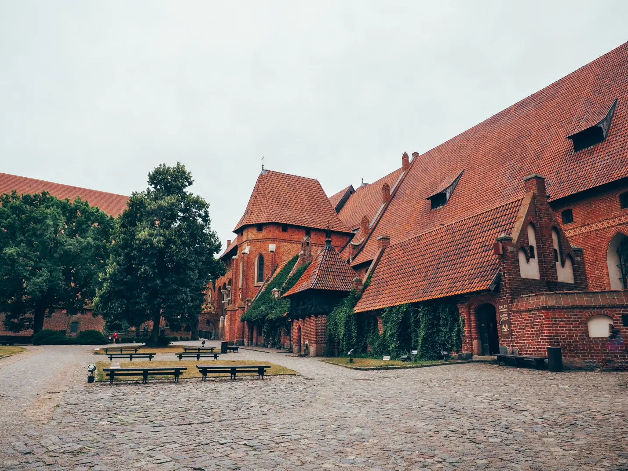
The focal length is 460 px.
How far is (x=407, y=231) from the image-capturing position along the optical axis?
2759 cm

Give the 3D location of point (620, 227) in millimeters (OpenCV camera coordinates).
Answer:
(12461, -339, 18764)

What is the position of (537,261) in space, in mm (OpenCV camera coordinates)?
(8160, 949, 16846)

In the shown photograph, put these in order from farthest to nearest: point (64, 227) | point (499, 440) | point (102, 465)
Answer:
1. point (64, 227)
2. point (499, 440)
3. point (102, 465)

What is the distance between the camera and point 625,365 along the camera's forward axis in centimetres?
1251

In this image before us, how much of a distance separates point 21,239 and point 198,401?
32.2 m

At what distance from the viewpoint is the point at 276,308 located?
102 ft

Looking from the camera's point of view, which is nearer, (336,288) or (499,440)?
(499,440)

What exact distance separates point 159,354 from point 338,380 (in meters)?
13.9

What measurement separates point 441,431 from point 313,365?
12.3 m

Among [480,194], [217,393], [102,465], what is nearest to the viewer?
[102,465]

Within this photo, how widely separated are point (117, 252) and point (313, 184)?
1988 cm

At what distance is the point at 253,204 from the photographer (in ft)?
132

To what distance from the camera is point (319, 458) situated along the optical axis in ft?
18.5

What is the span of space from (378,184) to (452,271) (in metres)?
21.8

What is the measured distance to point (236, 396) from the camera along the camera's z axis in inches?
417

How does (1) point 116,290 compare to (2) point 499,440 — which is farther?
(1) point 116,290

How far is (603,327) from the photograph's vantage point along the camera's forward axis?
43.1 ft

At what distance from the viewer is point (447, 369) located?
14472 mm

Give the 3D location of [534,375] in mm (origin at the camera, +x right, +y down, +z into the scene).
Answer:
(5790, 3677, 12071)

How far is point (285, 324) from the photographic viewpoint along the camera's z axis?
97.6 ft

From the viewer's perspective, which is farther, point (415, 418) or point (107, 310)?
point (107, 310)

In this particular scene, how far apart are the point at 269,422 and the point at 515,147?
73.1 ft
